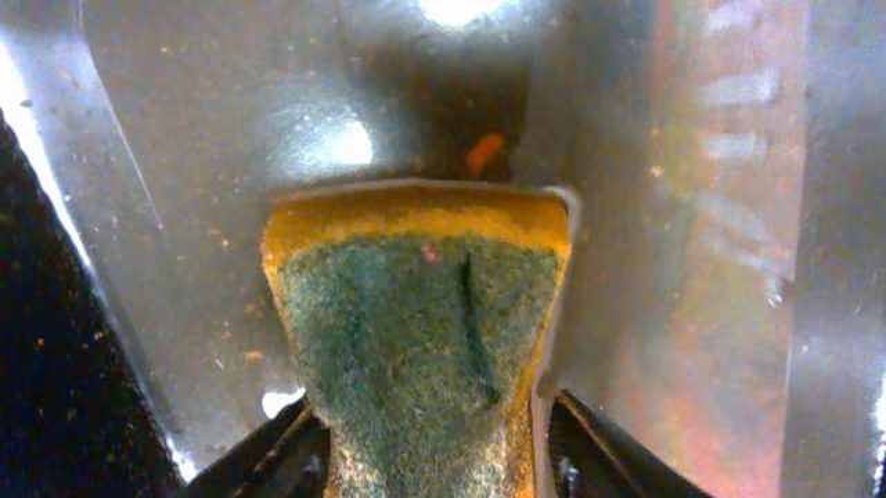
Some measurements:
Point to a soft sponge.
(x=414, y=318)
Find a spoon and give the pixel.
No spoon visible
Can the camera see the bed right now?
No
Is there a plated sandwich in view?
No
